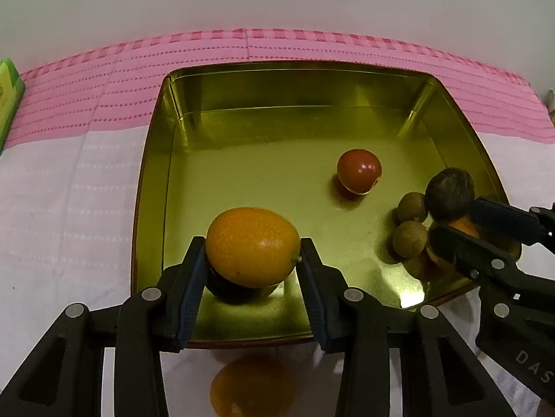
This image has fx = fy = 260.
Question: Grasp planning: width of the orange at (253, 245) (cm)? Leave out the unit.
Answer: 3.7

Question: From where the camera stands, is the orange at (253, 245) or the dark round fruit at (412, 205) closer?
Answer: orange

